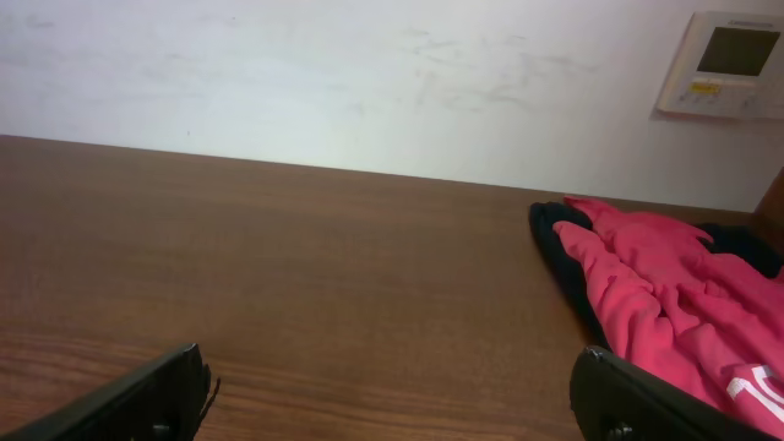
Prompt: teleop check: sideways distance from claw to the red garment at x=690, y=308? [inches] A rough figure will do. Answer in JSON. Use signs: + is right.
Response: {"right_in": 10}

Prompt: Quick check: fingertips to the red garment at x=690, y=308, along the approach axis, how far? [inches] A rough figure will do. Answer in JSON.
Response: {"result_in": 8}

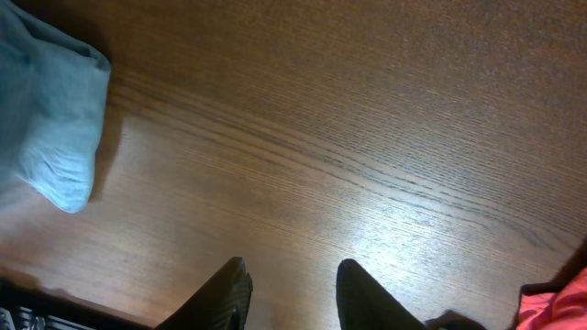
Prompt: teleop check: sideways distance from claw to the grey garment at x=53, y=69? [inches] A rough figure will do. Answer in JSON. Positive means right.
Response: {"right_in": -7}

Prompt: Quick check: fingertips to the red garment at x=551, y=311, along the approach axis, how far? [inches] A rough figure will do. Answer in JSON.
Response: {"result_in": 5}

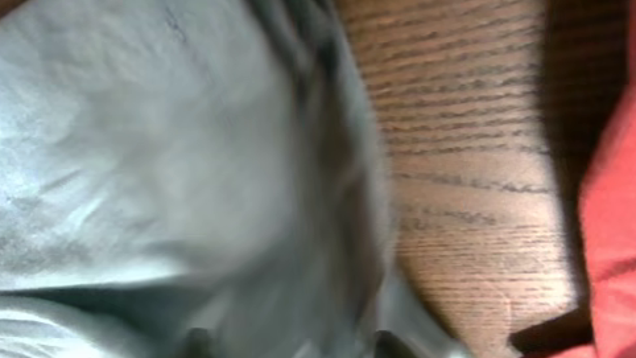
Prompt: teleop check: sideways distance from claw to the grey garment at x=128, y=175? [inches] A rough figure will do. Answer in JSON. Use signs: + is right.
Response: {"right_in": -2}

